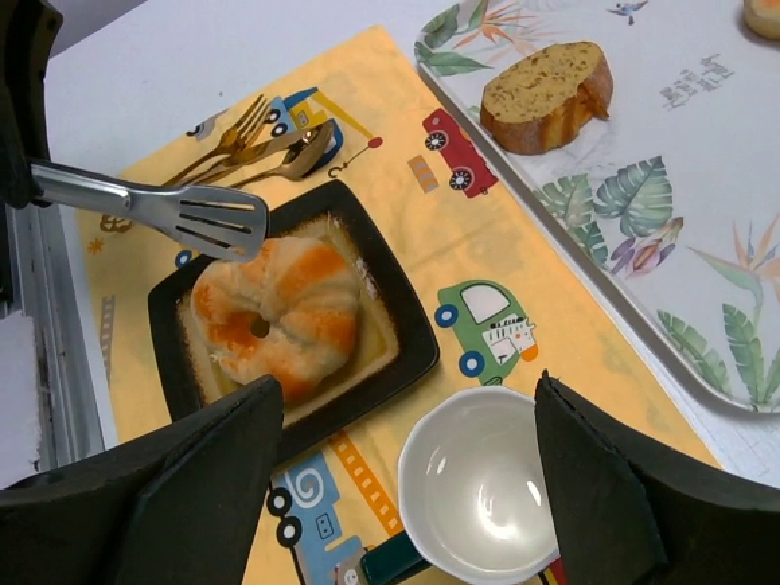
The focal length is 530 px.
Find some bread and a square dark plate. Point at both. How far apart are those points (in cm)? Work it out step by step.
Bread: at (535, 106), depth ~ 40.9 cm
Square dark plate: at (332, 198), depth ~ 43.0 cm
Gap across the image ~ 17.5 cm
Depth gap = 43.0 - 40.9 = 2.1 cm
Straight-line distance = sqrt(gap across the image**2 + depth gap**2) = sqrt(17.5**2 + 2.1**2) = 17.6 cm
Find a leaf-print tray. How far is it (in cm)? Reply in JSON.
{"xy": [709, 201], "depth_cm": 36.8}
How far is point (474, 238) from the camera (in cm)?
40.8
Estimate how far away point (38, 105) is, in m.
0.328
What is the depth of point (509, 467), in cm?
25.3
